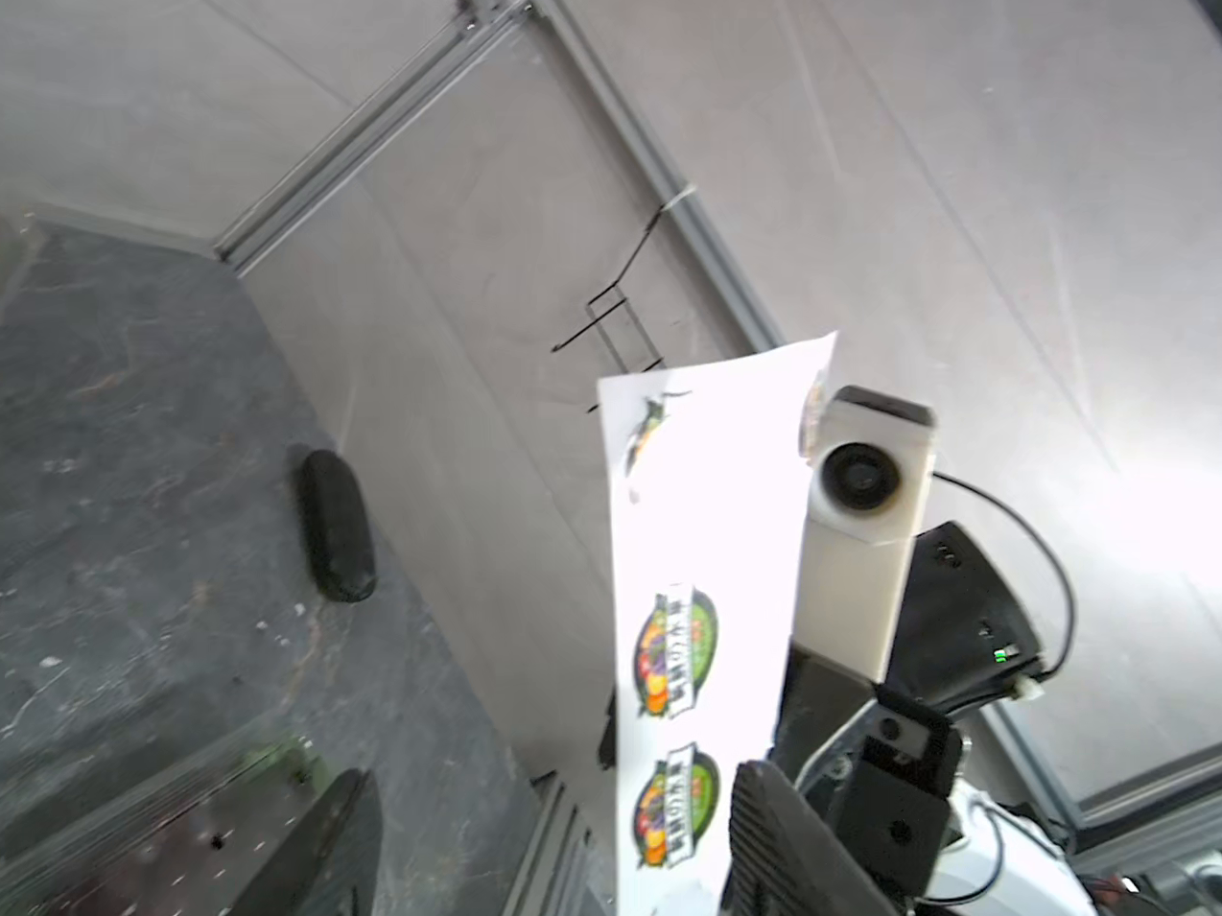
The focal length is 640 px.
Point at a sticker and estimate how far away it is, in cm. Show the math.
Location: (675, 648)
Edges: (663, 714), (687, 584)
Apparent size = sqrt((687 - 663)^2 + (714 - 584)^2) = 132 px
Physical size: about 2.1 cm
Distance from the camera = focal length * physical size / apparent size = 640 * 2.1 / 132 = 10.2 cm
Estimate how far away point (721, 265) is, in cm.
69.2
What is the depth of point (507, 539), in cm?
79.1
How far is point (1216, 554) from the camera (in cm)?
62.0
